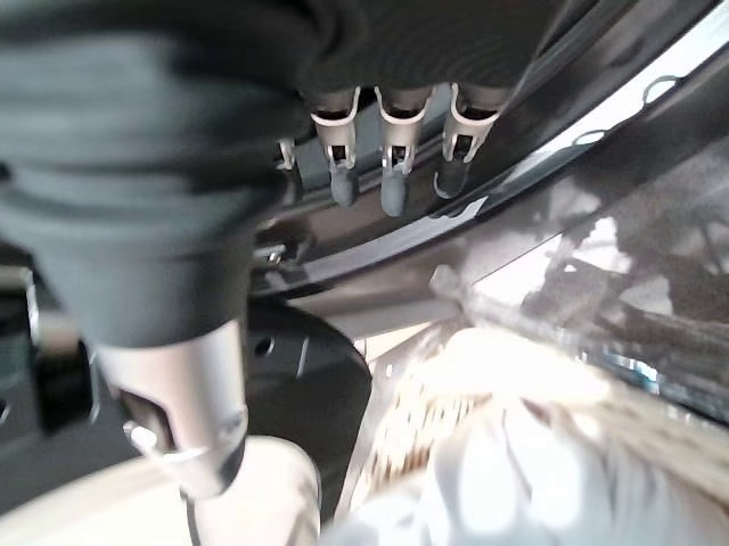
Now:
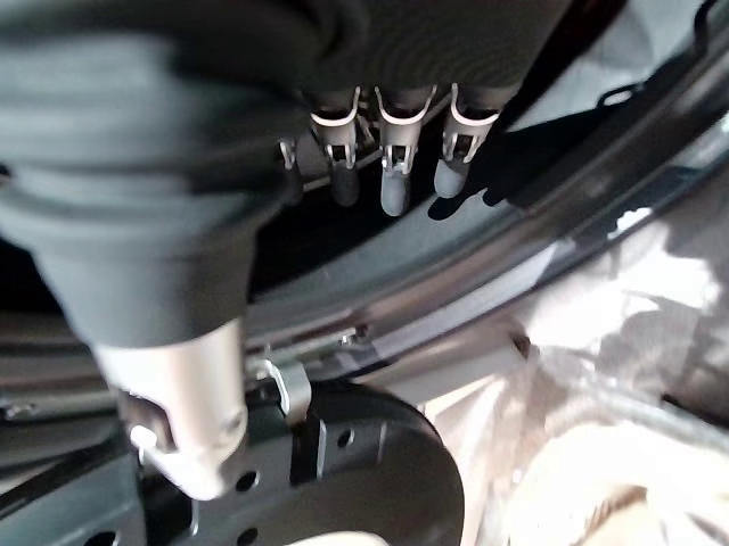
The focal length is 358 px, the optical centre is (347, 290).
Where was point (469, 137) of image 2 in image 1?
on the gripper
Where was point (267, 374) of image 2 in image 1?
hidden
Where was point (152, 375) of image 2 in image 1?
on the gripper
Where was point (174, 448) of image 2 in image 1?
on the gripper
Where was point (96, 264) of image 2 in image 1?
on the gripper
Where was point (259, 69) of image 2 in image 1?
on the gripper
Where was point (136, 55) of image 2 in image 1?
on the gripper
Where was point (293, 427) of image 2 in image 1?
hidden
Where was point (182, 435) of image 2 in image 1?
on the gripper
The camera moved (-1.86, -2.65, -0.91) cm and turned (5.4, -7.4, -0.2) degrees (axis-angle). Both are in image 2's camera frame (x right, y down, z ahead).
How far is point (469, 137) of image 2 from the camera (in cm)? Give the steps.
In image 1: it moves with the camera, so can't triangulate
Estimated depth ≈ 12.5 cm
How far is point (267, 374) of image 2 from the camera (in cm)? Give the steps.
In image 1: hidden, so can't triangulate
Estimated depth ≈ 15.0 cm
